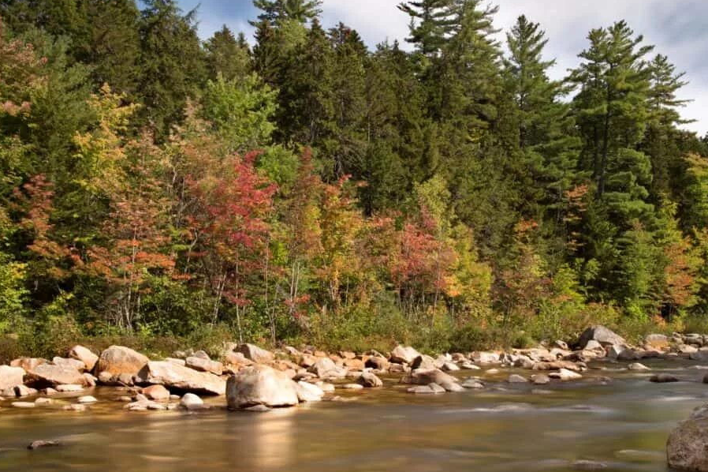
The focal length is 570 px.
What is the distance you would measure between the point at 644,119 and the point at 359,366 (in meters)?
37.1

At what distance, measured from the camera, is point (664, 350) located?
25140mm

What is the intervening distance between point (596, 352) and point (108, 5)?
3764cm

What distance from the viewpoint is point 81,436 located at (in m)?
7.91

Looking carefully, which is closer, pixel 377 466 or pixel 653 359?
pixel 377 466

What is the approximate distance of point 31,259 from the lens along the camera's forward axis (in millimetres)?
18595

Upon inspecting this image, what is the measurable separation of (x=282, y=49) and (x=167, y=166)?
21.0 m

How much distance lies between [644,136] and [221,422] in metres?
47.7

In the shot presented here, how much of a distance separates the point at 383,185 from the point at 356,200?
23.5ft

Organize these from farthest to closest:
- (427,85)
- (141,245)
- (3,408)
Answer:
(427,85) > (141,245) > (3,408)

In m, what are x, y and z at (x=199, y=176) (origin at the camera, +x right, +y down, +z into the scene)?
(-5.22, -2.00, 19.54)

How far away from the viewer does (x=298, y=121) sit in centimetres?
3254

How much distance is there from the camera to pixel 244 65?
37488 mm

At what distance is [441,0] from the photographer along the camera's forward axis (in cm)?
4861

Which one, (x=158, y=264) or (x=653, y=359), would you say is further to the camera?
(x=653, y=359)

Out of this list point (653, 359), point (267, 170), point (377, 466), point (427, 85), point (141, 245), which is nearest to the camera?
point (377, 466)

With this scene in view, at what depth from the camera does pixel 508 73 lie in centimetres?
5019

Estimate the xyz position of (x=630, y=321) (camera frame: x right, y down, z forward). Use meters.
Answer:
(15.80, 4.89, 32.23)

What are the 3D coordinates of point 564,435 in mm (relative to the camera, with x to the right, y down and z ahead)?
(3018, 2858, 8063)

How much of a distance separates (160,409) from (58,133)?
14.7 metres

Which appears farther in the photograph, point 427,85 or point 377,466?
point 427,85

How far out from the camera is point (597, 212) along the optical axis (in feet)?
135

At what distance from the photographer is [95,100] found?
80.6 ft
